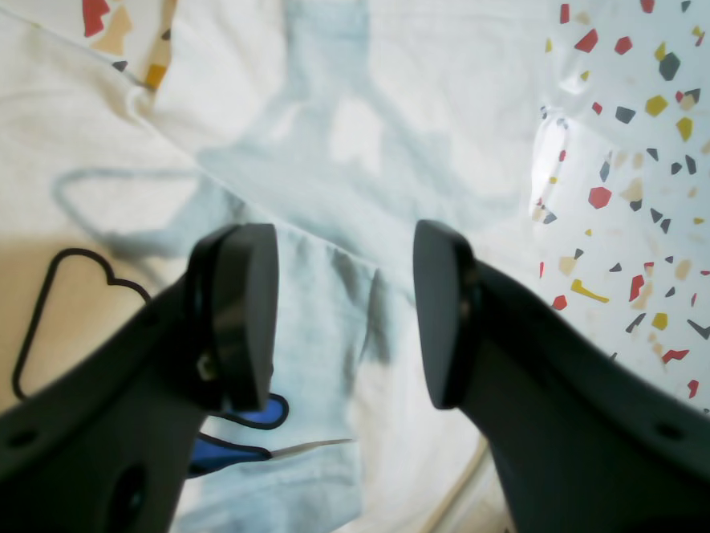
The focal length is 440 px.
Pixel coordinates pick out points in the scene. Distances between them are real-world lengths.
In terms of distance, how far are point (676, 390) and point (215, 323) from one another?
31.9 cm

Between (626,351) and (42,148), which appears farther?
(626,351)

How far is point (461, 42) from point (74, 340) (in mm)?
220

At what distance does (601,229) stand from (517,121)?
0.264 ft

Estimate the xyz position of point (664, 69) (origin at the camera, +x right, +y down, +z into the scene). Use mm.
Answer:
(167, -107, 241)

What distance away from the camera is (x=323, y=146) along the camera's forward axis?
200 millimetres

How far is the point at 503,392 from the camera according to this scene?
0.261ft

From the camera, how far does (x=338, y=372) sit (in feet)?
0.727

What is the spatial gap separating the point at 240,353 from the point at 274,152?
5.11 inches

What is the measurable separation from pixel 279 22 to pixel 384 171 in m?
0.078

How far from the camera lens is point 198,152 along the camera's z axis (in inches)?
7.27

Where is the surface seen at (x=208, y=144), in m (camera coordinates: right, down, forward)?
(-0.063, -0.052, 0.185)

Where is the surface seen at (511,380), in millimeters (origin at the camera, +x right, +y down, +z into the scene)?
(27, 19, 77)

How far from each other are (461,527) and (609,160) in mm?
223

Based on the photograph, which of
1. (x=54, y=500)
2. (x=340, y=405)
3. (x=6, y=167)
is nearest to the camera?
(x=54, y=500)

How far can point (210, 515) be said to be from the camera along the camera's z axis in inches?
8.21

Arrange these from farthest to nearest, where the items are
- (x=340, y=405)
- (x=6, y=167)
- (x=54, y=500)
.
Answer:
(x=340, y=405) > (x=6, y=167) > (x=54, y=500)

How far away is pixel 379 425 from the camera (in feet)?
0.762

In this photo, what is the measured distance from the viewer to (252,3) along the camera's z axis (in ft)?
0.592

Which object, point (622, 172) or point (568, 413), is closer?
point (568, 413)

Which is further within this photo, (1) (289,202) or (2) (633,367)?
(2) (633,367)

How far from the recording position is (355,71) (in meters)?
0.198

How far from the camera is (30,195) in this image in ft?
0.553
